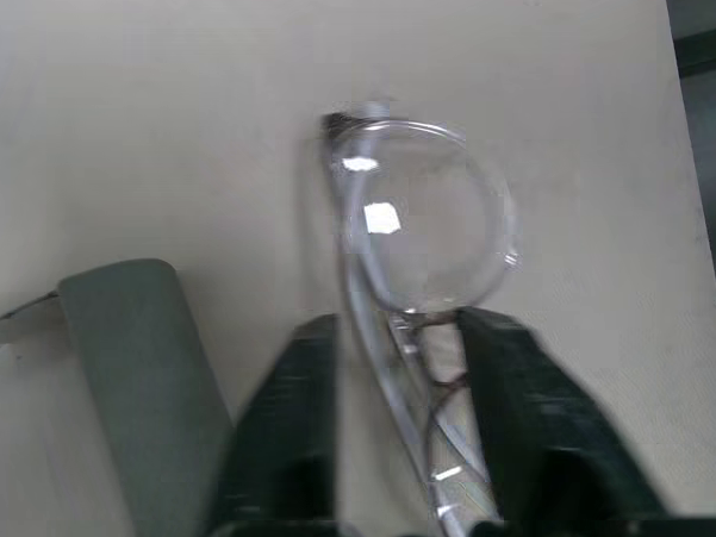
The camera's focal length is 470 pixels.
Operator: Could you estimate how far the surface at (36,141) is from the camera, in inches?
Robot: 5.2 in
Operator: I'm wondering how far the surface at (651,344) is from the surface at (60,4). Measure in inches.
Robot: 7.6 in
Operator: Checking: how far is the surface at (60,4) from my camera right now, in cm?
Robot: 13.7 cm
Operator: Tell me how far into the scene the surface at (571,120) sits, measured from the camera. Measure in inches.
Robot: 5.0 in
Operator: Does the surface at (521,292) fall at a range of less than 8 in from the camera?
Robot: yes
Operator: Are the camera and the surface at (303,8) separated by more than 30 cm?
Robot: no
